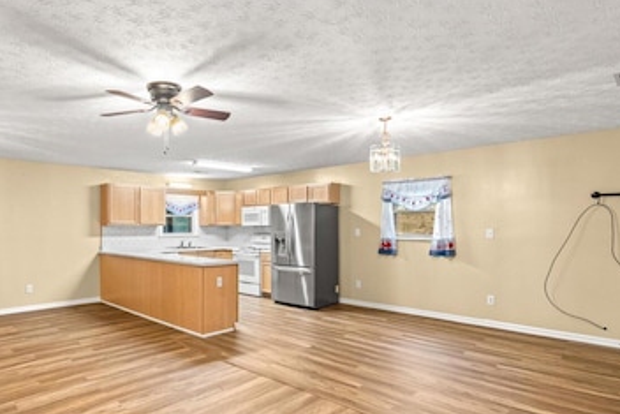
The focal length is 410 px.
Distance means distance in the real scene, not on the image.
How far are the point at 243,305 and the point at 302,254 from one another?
1291mm

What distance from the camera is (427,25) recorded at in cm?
235

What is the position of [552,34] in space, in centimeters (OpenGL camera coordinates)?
(124, 92, -261)

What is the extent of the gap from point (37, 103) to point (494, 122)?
4.34m

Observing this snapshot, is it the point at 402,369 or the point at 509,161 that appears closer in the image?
the point at 402,369

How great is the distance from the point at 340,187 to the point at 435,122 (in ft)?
9.75

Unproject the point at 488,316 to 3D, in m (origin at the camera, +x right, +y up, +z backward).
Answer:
(2.21, -1.46, -5.92)

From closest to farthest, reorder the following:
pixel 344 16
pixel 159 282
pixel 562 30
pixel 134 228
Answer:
pixel 344 16
pixel 562 30
pixel 159 282
pixel 134 228

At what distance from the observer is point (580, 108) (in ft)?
14.1

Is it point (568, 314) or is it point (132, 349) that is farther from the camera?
point (568, 314)

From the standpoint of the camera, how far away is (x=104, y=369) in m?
3.40

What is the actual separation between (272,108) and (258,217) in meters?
4.31

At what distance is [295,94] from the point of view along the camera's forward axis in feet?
10.8

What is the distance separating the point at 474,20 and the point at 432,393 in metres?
2.69

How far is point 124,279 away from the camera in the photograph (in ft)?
19.5

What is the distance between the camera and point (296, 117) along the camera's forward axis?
396cm

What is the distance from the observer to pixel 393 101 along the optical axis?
12.1 ft

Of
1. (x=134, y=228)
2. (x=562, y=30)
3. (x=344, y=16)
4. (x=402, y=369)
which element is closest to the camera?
(x=344, y=16)

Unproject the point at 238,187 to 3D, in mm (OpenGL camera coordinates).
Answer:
(-1645, 404, -8652)

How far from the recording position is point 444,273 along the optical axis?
20.6 feet

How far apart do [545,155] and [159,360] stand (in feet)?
16.6

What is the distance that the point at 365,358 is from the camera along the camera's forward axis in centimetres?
424

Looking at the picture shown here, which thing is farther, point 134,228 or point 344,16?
point 134,228
